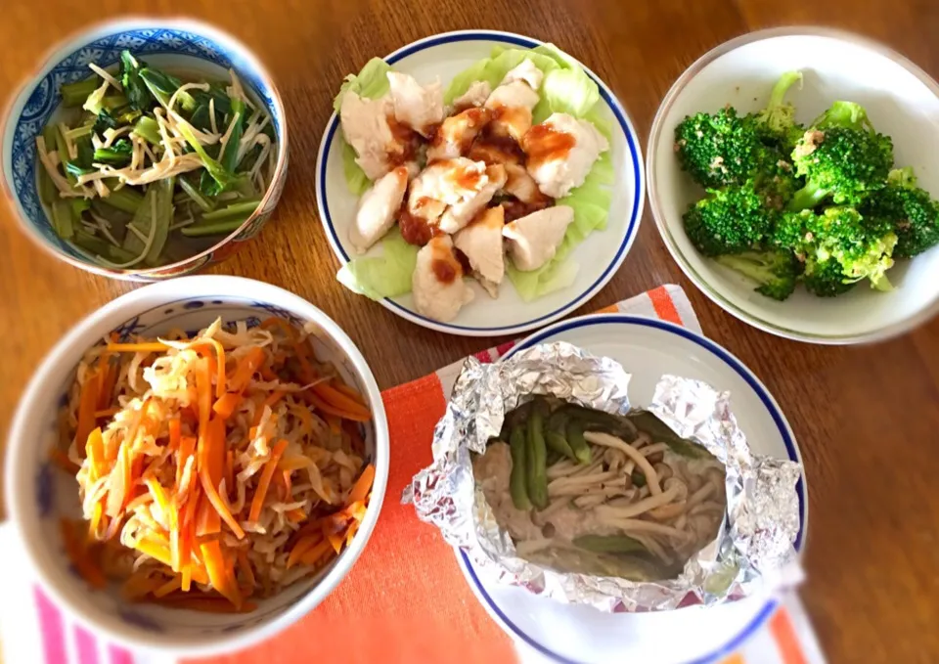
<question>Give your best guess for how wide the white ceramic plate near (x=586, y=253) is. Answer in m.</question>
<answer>0.173 metres</answer>
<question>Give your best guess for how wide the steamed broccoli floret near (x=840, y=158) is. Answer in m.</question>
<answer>0.048 metres</answer>
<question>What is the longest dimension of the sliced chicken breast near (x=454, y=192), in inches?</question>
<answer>2.2 inches</answer>
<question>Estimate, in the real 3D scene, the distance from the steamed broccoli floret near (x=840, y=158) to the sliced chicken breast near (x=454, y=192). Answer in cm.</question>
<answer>19.6 centimetres</answer>
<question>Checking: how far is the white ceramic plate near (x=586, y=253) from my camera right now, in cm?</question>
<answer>54.2 centimetres</answer>
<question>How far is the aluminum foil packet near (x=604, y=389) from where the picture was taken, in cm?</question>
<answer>47.2 centimetres</answer>
